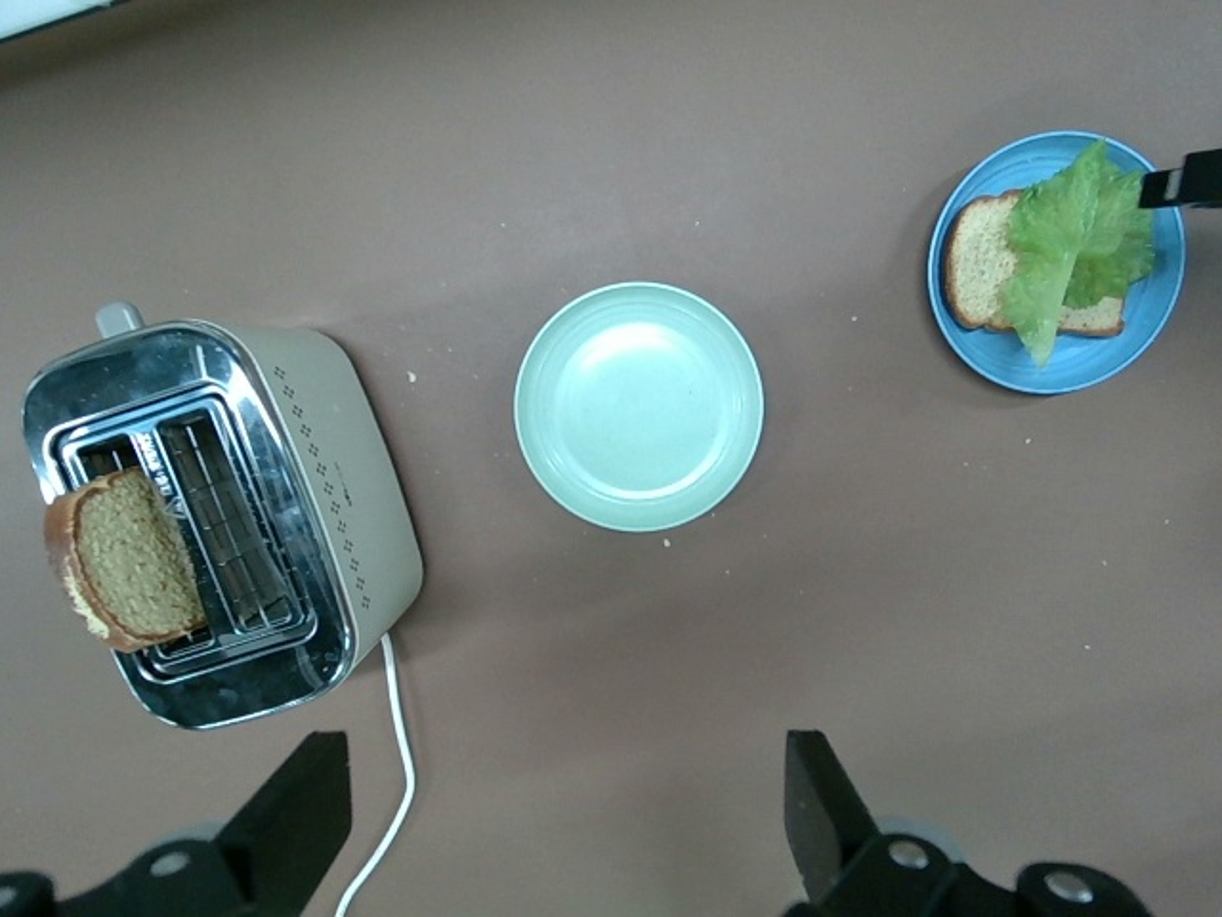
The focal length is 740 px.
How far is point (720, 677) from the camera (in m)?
0.647
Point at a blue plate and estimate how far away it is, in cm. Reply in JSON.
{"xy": [1146, 335], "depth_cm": 57.6}
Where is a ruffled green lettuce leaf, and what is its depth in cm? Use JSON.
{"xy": [1083, 234], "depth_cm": 54.3}
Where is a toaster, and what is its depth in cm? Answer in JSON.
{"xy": [346, 501], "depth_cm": 49.7}
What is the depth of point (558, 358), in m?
0.595
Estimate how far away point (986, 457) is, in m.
0.615
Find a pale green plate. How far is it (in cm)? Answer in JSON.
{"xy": [640, 405], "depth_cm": 60.7}
